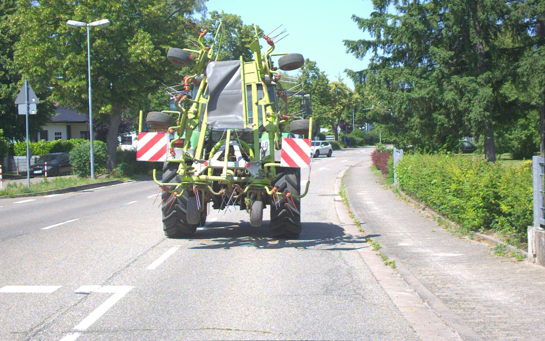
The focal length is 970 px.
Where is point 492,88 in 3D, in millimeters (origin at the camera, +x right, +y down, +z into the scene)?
(8282, -2927, 36410)

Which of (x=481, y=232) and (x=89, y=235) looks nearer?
(x=481, y=232)

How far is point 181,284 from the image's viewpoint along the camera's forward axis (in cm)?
1112

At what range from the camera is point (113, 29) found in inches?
1594

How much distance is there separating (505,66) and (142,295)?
2928 cm

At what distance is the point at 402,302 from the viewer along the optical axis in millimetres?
10002

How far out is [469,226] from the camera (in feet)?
54.7

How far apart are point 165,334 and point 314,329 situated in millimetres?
1262

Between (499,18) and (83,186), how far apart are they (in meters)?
16.2

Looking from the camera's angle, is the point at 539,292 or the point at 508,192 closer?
the point at 539,292

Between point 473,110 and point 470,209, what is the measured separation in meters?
19.7

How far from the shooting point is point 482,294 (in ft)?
33.6

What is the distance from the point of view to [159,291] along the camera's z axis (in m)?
10.5

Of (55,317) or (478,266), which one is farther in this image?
(478,266)

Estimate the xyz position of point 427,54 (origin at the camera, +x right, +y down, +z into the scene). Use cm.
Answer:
(605, -429, 3746)

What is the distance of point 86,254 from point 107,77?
95.2 feet

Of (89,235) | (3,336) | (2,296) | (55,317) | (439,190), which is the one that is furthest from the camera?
(439,190)

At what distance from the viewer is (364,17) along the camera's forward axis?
1457 inches

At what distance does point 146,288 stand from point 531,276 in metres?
4.43

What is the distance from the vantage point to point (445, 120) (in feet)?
118

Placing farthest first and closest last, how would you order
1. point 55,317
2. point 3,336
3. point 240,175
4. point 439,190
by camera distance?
point 439,190, point 240,175, point 55,317, point 3,336

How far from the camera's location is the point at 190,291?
1063cm

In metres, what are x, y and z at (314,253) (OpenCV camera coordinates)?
(0.64, 1.27, 14.34)
